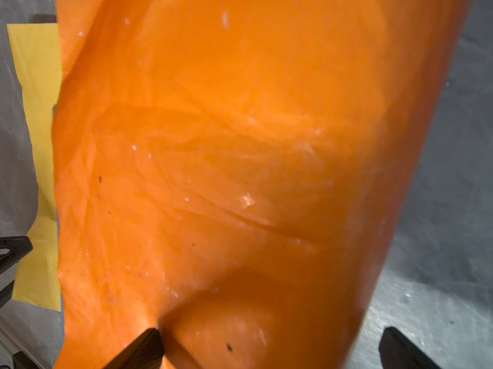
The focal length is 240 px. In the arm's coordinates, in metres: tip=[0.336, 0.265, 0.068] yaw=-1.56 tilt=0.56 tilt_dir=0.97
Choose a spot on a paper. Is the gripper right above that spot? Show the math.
Paper: at (34, 38)
Spot straight below the gripper: (309, 281)
Offset right in the picture ≈ -0.277 m
Offset up in the picture ≈ 0.177 m
Picture right, in the arm's axes = (cos(yaw), sin(yaw)) = (cos(-1.56), sin(-1.56)) = (0.011, -1.000)
Picture up, in the arm's axes = (-sin(yaw), cos(yaw)) = (1.000, 0.011)
Move = offset right × picture right + offset up × picture up = -0.277 × (0.011, -1.000) + 0.177 × (1.000, 0.011) = (0.174, 0.279) m
New position = tip + move = (0.336, 0.265) + (0.174, 0.279) = (0.510, 0.544) m
Distance to move = √(0.174² + 0.279²) = 0.329 m
Lined up (within 0.02 m)? 0.329 ≥ 0.02, so no
